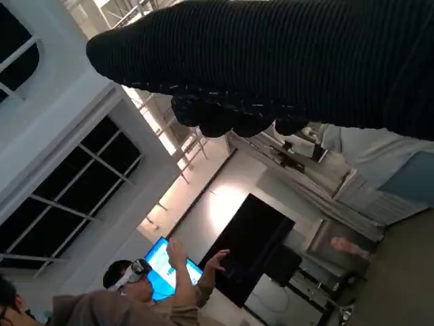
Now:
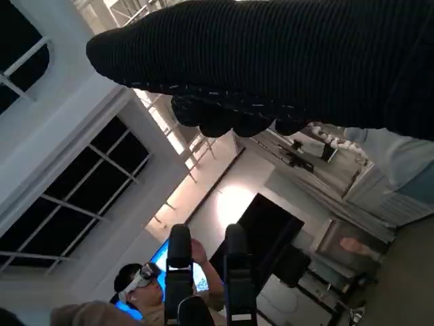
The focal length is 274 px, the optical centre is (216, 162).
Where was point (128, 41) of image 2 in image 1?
on the gripper
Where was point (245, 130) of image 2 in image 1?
on the gripper
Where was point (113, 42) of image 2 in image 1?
on the gripper
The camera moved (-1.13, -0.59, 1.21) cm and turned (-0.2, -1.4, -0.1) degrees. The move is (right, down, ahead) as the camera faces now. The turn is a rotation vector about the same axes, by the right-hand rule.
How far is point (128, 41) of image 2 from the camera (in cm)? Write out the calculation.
In image 1: it moves with the camera, so can't triangulate
Depth by eye ≈ 7.6 cm
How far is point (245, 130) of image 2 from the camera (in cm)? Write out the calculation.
In image 1: it moves with the camera, so can't triangulate
Depth by eye ≈ 12.3 cm
